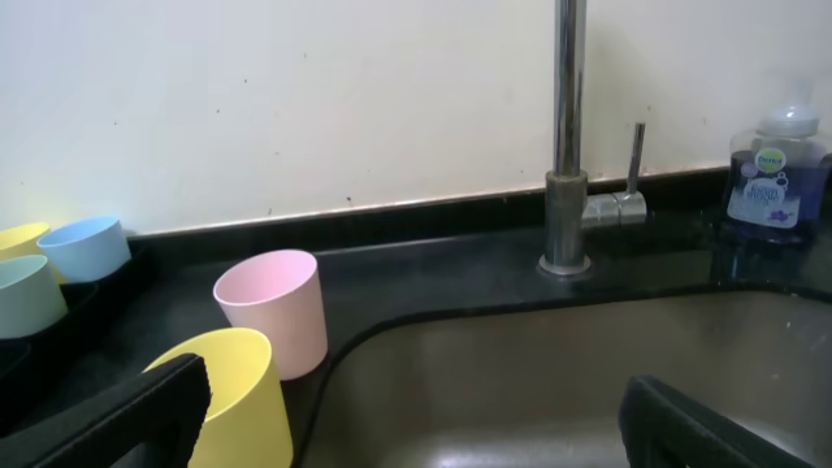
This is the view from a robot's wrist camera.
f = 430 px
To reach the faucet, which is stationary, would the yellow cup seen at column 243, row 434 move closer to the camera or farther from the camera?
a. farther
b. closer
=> a
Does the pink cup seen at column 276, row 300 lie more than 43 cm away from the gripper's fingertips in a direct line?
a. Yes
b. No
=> b
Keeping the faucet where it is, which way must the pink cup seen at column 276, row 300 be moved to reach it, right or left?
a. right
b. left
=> a
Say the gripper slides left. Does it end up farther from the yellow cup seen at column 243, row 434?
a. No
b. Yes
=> a
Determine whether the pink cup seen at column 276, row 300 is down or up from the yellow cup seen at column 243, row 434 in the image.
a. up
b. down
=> a
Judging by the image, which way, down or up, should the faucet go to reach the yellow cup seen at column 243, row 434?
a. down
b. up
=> a
